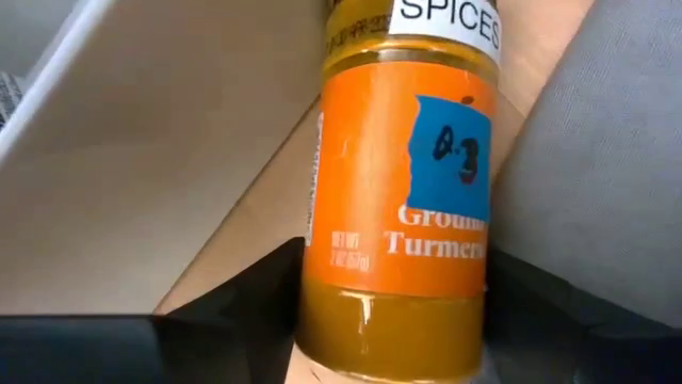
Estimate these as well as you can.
Which is the closer of the two, pixel [498, 184] or the orange-labelled turmeric bottle located at [400, 192]?
Options: pixel [498, 184] | the orange-labelled turmeric bottle located at [400, 192]
-> the orange-labelled turmeric bottle located at [400, 192]
Identify the one closer to the camera: pixel [315, 92] or pixel [173, 104].
Options: pixel [315, 92] | pixel [173, 104]
-> pixel [173, 104]
More than 14 cm between the camera and pixel [329, 240]?
Options: Yes | No
-> No
Guess how far pixel [481, 51] is from the lens.
Options: 24.4 cm | 11.4 cm | 16.6 cm | 7.8 cm
-> 7.8 cm
Looking at this photo, what's the depth of pixel [111, 211]?
Options: 1.5 cm | 7.9 cm | 4.5 cm | 2.6 cm
-> 7.9 cm
Pixel [441, 321] — depth?
Options: 26.6 cm | 13.7 cm | 7.1 cm | 51.4 cm
-> 7.1 cm
